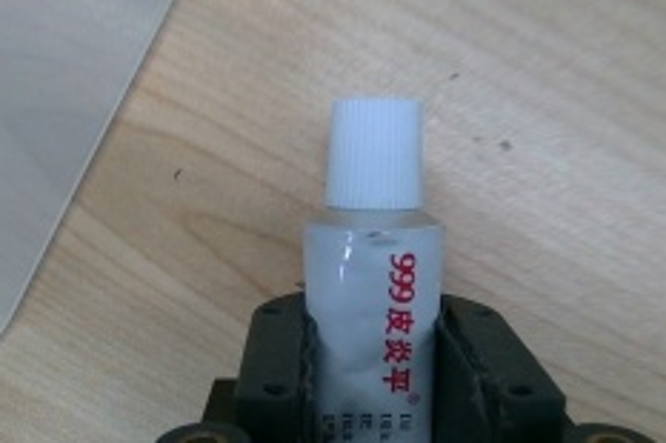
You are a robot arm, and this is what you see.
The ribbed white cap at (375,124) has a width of 1.3cm.
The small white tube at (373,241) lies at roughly 8.4cm from the camera.
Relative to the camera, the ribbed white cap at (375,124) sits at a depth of 8.7cm.
